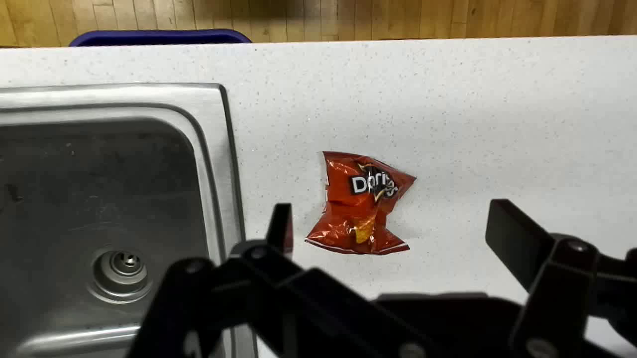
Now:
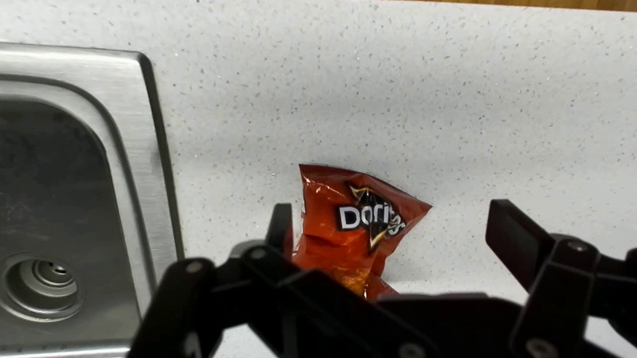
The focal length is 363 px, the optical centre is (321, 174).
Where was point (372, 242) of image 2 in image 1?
[376, 199]
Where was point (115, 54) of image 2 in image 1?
[204, 86]
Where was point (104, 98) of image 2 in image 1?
[196, 114]
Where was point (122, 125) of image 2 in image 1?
[206, 131]
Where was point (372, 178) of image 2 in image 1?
[372, 159]
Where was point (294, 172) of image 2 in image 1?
[319, 158]
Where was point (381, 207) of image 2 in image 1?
[380, 174]
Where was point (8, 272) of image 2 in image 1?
[95, 262]
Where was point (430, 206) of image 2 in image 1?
[415, 177]
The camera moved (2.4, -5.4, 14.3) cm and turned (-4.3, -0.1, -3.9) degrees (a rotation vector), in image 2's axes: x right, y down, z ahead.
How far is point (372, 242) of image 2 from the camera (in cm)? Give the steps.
Match in image 1: (376, 199)
Lens distortion: small
Corrected for the turn = (376, 199) rotated by (4.3, 0.1, 3.9) degrees = (376, 175)
Shift in y = 175 - 242 = -67 px
Pixels from centre = 175 - 174 = 1 px
Depth = (focal length × move down - pixels from centre × move ahead) / shift = (363 × (-5.4) - 1 × 14.3) / (-67) = (-1960.2 - 14.3) / (-67) = -1974.5 / (-67) = 29.5 cm
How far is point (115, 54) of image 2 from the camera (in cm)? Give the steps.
Match in image 1: (204, 86)
Lens distortion: small
Corrected for the turn = (204, 86) rotated by (4.3, 0.1, 3.9) degrees = (209, 49)
Shift in x = 209 - 115 = 94 px
Pixels from centre = 209 - 321 = -112 px
Depth = (focal length × move right - pixels from centre × move ahead) / shift = (363 × 2.4 - (-112) × 14.3) / 94 = (871.2 - (-1601.6)) / 94 = 2472.8 / 94 = 26.3 cm
